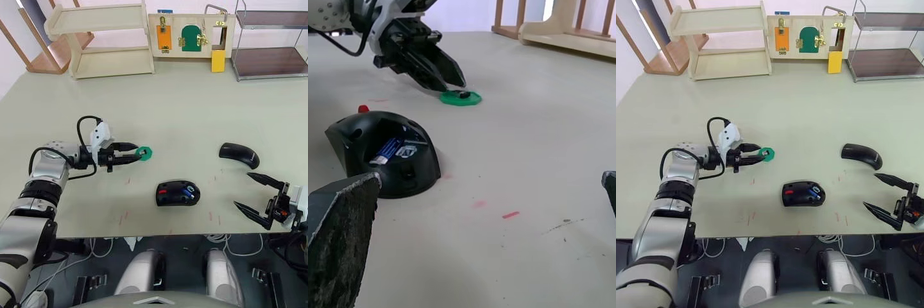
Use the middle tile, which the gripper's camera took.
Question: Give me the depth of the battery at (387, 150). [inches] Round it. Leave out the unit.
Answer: 8

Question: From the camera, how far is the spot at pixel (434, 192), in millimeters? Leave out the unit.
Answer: 201

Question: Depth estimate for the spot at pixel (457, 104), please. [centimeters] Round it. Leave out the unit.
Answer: 35

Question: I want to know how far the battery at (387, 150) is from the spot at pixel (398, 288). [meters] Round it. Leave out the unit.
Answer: 0.10

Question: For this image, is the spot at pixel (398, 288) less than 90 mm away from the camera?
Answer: no

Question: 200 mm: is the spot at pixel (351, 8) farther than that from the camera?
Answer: yes

